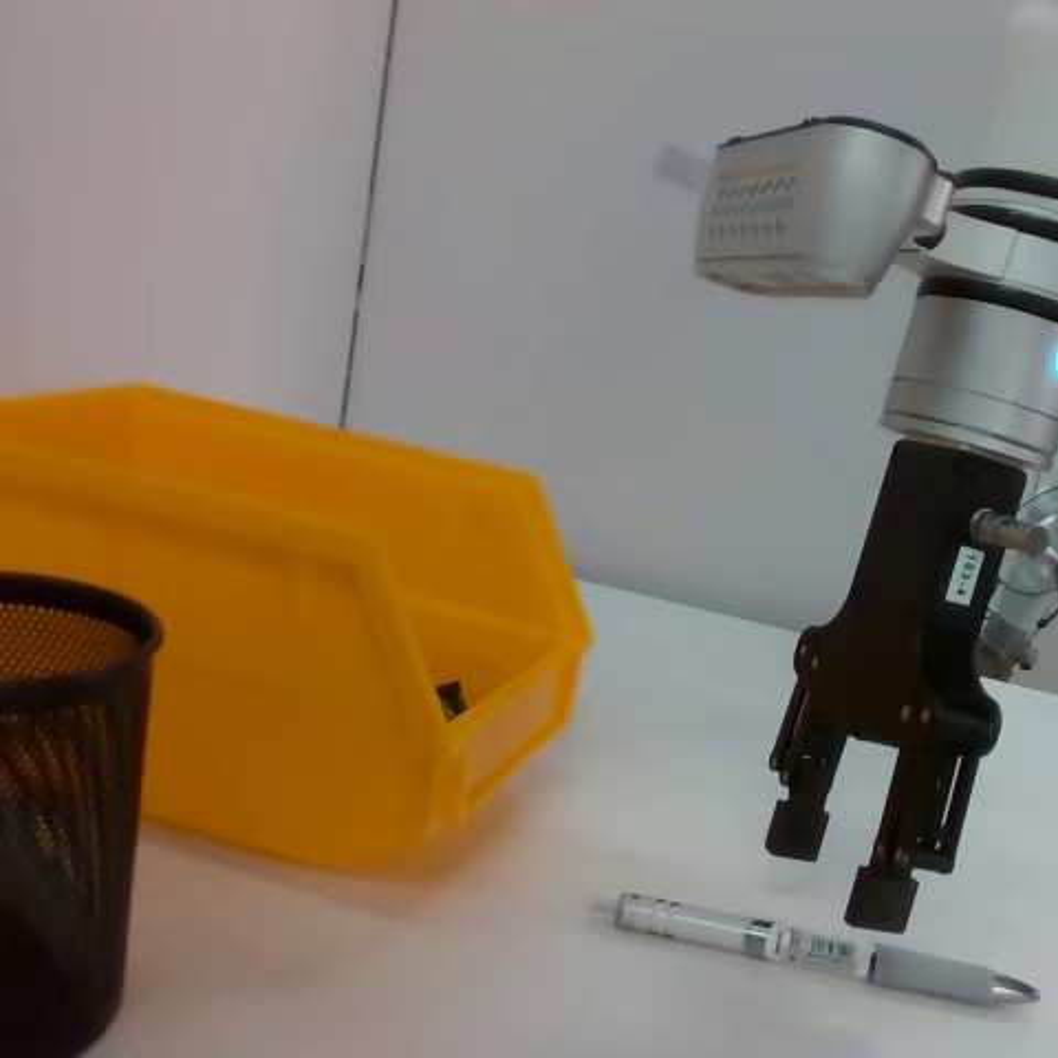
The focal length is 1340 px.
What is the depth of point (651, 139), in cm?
82.3
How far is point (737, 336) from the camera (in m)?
0.826
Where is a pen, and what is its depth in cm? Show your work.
Pixel: (821, 951)
Edge pixels: (596, 903), (1037, 999)
Span in the image = sqrt((1037 - 596)^2 + (999 - 903)^2) = 451 px
Actual span: about 14.6 cm
Depth = focal length * actual span / span in the image = 1340 * 14.6 / 451 = 43.4 cm
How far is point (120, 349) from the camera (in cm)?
65.6
